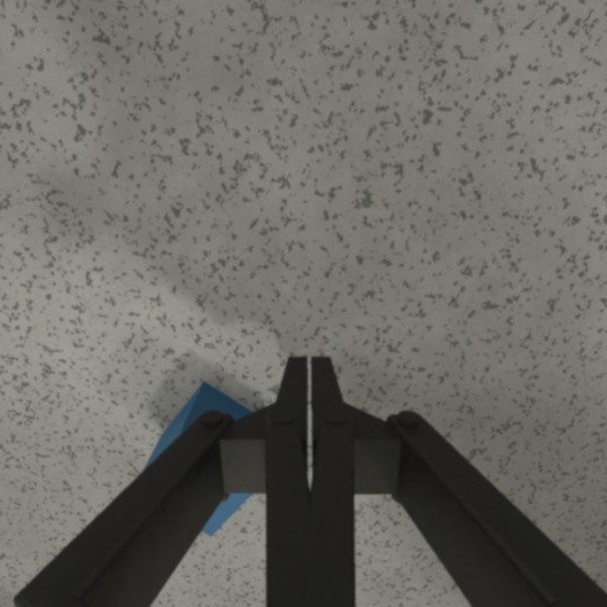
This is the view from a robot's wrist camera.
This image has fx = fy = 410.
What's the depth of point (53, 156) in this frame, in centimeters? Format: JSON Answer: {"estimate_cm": 11.2}
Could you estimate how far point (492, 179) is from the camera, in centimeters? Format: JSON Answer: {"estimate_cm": 11.3}
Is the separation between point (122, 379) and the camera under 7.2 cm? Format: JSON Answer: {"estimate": false}
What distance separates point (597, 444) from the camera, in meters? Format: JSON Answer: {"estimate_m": 0.144}
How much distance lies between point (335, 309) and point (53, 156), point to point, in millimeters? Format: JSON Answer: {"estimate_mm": 91}
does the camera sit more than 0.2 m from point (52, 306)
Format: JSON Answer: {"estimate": false}
